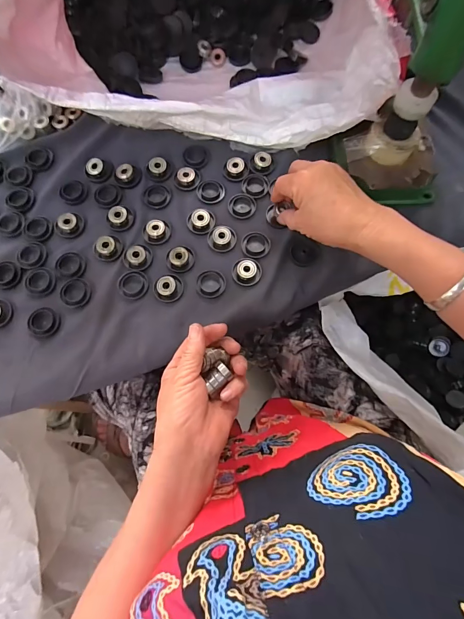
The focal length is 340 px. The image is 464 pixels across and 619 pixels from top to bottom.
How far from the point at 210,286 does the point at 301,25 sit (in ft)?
1.441

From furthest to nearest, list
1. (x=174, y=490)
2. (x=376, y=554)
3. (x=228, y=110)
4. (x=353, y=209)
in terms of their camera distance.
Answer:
1. (x=228, y=110)
2. (x=353, y=209)
3. (x=174, y=490)
4. (x=376, y=554)

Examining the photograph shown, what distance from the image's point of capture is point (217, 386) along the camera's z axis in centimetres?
32.3

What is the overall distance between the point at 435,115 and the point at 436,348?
387 mm

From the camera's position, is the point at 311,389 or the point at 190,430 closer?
the point at 190,430

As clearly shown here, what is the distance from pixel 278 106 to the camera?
1.490 ft

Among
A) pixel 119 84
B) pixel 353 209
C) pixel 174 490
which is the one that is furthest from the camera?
pixel 119 84

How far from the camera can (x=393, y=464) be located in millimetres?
247

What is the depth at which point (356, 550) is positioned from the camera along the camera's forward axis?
192mm

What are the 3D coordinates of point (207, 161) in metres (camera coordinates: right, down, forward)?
(-0.032, -0.193, 0.444)

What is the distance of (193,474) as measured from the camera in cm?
28.8

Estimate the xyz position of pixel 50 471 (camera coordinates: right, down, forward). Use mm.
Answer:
(-274, 244, 514)

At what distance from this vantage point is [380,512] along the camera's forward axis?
0.212 m

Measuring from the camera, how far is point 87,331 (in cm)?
37.5

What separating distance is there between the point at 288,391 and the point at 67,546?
0.458 metres

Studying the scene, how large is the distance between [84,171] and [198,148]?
148mm

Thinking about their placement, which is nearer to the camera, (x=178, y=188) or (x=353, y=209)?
(x=353, y=209)

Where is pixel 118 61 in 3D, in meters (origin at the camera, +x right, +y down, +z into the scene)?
(-0.158, -0.346, 0.474)

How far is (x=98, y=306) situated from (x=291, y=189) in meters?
0.245

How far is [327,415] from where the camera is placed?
0.433m

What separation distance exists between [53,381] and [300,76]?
487mm

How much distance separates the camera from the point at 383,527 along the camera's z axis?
203 mm

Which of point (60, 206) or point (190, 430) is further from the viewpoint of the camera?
point (60, 206)
